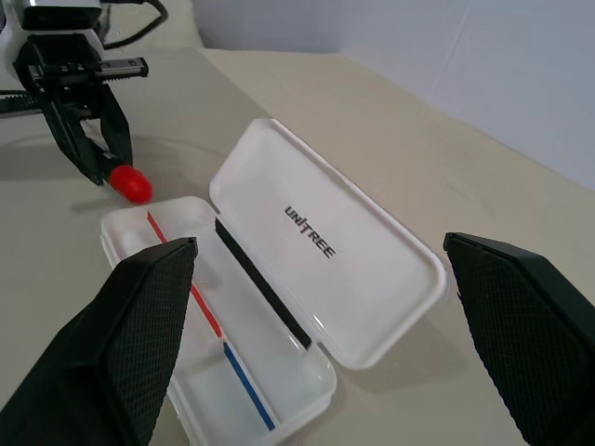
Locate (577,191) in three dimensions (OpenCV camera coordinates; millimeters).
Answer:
(432, -47, 547)

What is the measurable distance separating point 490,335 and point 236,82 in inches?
23.18

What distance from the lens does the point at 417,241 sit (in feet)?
0.702

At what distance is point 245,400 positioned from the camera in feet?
0.696

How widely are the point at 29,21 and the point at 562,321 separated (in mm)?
301

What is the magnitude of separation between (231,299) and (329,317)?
7.2 cm

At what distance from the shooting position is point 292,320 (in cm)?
25.5

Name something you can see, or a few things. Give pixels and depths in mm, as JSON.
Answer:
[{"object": "pencil case", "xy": [280, 308], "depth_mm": 262}]

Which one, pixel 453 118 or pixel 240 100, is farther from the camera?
pixel 453 118

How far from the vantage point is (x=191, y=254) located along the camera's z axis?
0.100m

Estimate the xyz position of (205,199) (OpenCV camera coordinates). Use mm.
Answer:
(-83, -23, 350)

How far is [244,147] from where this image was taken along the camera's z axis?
0.310m

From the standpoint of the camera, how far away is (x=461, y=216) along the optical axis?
0.423 metres

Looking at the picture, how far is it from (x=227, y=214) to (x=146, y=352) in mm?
247

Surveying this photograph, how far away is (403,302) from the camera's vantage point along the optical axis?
0.216m

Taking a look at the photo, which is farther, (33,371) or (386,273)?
(386,273)

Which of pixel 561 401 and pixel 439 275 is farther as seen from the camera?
pixel 439 275

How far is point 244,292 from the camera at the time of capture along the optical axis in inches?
10.72
